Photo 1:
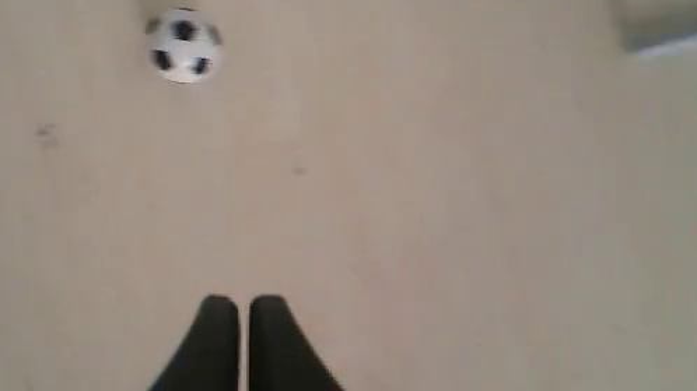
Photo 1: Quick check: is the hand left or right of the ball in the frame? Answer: right
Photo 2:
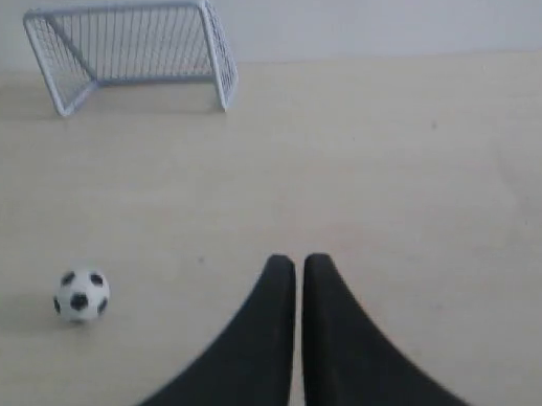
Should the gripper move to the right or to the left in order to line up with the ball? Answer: left
